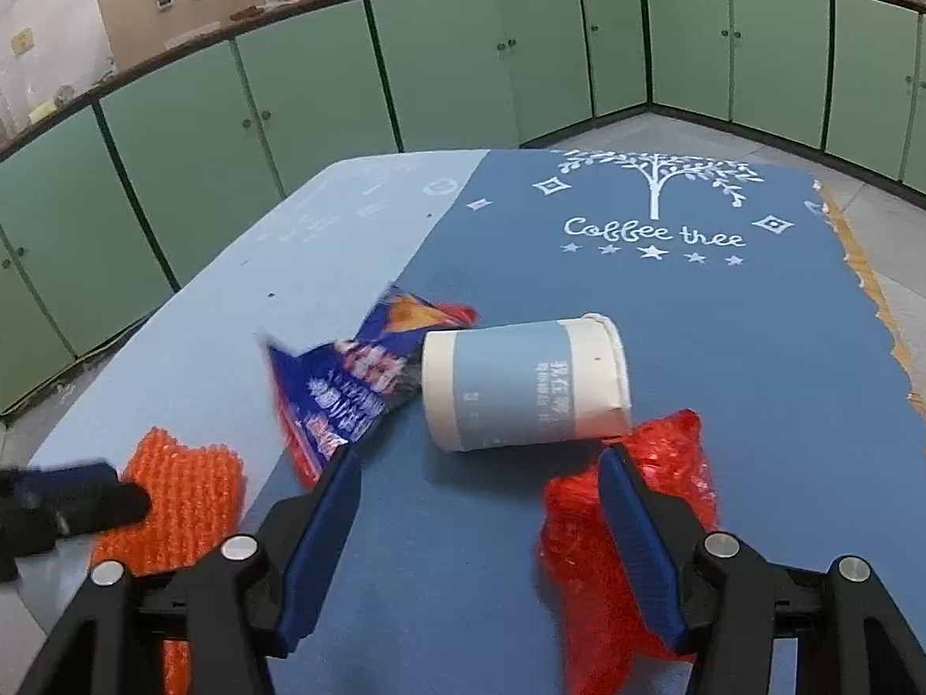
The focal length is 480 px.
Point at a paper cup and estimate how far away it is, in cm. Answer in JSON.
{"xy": [546, 382], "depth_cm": 17.1}
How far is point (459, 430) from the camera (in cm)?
18.1
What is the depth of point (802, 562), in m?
0.139
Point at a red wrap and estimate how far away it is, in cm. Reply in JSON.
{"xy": [607, 630], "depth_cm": 10.9}
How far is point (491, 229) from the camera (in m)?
0.361
